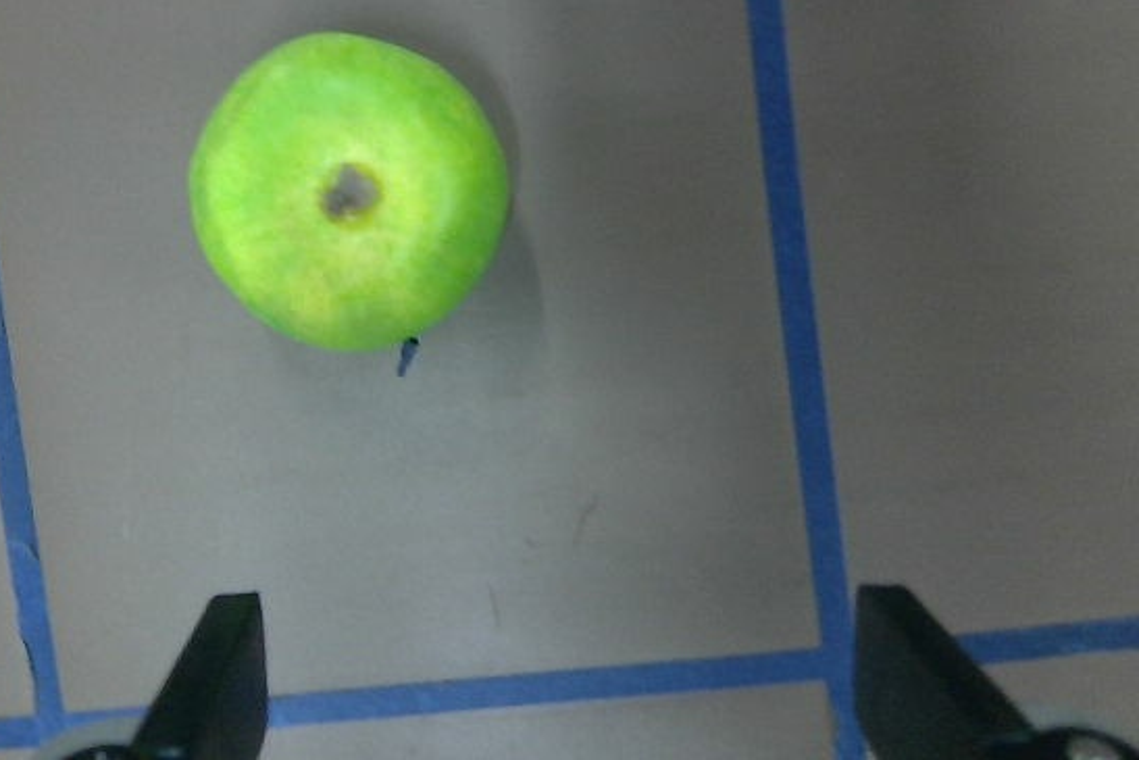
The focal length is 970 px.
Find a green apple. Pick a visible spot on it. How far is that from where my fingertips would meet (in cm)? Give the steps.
Where the fingertips would meet: at (553, 610), depth ≈ 16.0 cm
Green apple: at (350, 182), depth ≈ 21.8 cm
Forward = object depth - fingertip depth = 21.8 - 16.0 = 5.8 cm
Right of the fingertips ≈ -4.1 cm
Down from the fingertips ≈ -7.6 cm
Distance = √(forward² + right² + down²) = √(5.8² + (-4.1)² + (-7.6)²) = 10.4 cm
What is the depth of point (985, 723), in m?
0.110
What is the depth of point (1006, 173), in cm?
27.6
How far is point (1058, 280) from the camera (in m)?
0.277
